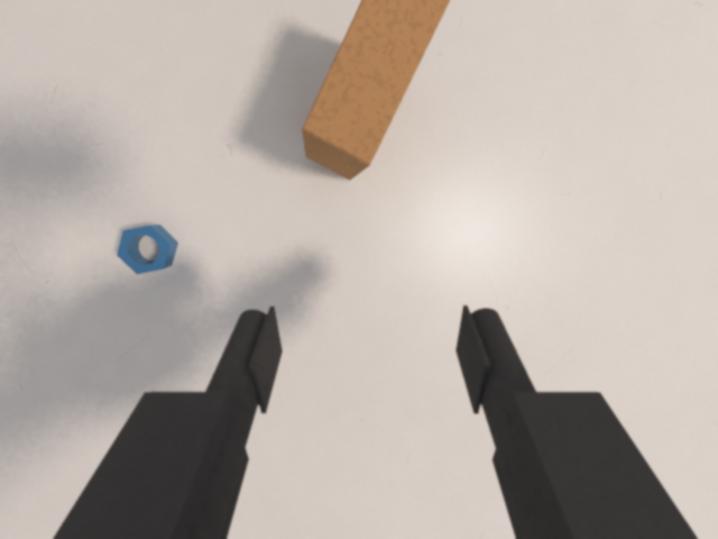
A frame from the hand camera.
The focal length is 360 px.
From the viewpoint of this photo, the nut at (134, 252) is 21 cm away.
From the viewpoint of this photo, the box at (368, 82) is 14 cm away.
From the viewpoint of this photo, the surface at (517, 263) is 25 cm away.
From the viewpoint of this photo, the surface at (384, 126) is 14 cm away.
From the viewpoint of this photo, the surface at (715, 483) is 31 cm away.
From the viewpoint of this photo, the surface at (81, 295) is 22 cm away.
